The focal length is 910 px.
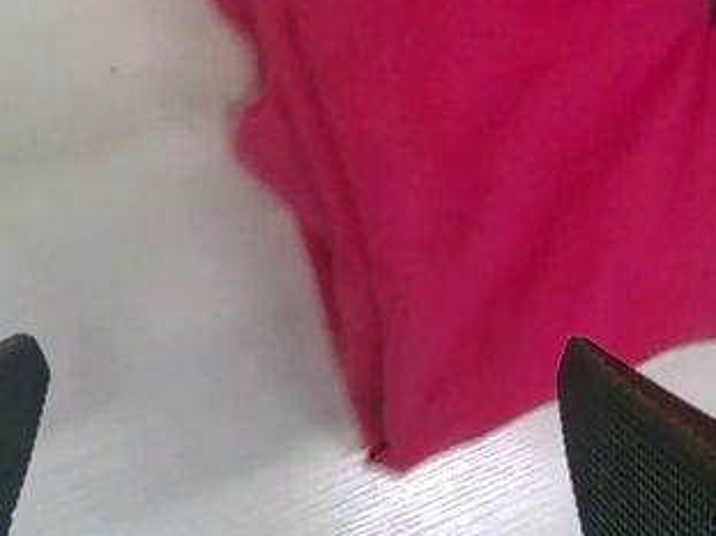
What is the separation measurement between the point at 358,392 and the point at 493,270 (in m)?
0.05

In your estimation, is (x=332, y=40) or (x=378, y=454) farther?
(x=378, y=454)

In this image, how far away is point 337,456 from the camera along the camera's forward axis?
27.8cm

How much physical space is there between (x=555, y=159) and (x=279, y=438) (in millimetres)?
114

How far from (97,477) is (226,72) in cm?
11.8

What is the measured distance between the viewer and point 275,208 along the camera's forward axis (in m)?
0.26

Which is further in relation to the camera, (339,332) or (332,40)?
(339,332)

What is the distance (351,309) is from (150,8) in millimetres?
99

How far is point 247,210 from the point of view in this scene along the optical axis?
261 millimetres

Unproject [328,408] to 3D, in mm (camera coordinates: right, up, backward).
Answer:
(-9, -43, -276)

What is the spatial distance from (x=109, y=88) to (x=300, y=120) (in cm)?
5.3

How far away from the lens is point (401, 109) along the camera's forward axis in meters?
0.24

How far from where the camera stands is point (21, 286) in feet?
0.77

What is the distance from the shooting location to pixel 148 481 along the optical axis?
9.98 inches

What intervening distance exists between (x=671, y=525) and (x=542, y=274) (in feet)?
0.54

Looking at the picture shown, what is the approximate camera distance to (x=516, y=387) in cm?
26.0

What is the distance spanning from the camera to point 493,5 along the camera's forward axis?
0.816ft

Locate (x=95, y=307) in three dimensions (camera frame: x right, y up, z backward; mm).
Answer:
(-71, -11, -244)

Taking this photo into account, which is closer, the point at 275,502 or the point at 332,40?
the point at 332,40

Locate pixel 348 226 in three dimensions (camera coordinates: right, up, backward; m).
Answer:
(-0.003, 0.011, -0.240)

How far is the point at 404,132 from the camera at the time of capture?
24.0cm
